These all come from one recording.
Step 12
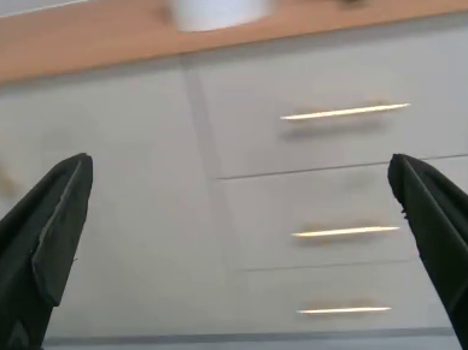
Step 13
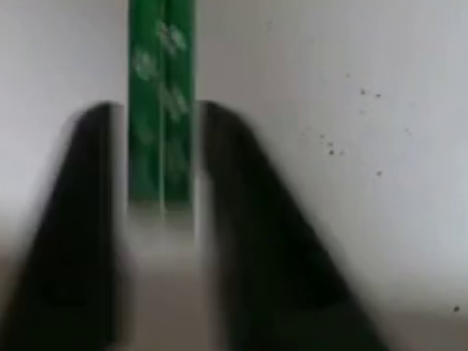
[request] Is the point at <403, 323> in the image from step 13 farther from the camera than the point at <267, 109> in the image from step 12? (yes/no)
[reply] no
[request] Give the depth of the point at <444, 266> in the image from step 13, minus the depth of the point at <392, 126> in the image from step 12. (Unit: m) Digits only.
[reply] -0.332
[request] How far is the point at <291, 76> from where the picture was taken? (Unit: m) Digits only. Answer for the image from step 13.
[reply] 0.202
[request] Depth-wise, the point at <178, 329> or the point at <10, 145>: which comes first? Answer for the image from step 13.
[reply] point at <10, 145>
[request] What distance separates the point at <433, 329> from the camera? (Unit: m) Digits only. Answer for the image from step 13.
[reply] 0.263
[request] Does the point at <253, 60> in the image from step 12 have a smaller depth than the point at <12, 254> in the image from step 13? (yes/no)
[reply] no
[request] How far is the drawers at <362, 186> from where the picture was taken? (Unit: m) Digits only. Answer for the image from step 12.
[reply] 0.640
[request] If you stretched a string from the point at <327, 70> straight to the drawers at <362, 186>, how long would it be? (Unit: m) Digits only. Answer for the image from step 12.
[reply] 0.208
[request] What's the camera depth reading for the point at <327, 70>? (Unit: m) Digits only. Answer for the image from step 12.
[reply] 0.532
